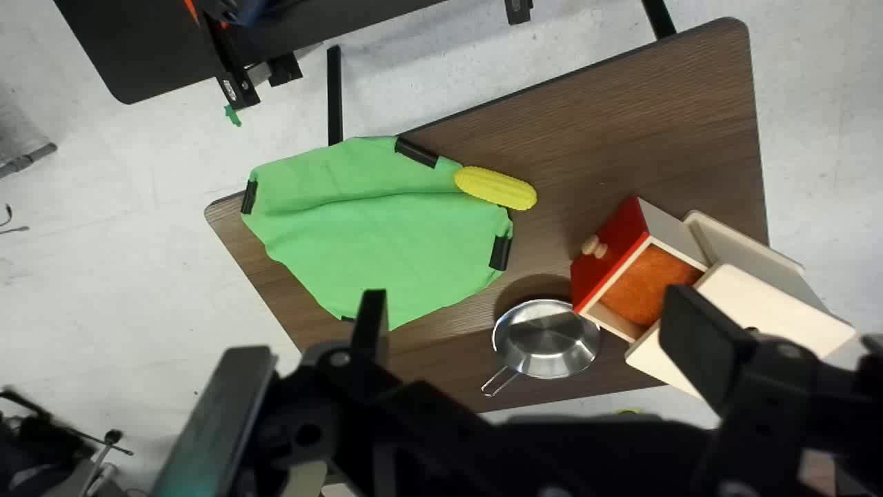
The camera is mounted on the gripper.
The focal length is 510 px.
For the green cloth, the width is 328 millimetres.
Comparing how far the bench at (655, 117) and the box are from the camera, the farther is the bench.
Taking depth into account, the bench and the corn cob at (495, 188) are 174 millimetres apart.
